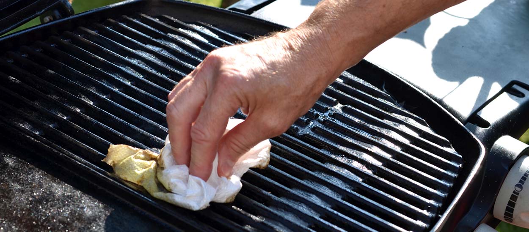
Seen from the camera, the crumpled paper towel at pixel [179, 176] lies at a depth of 644 millimeters.
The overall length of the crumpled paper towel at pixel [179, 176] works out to 140 millimeters.
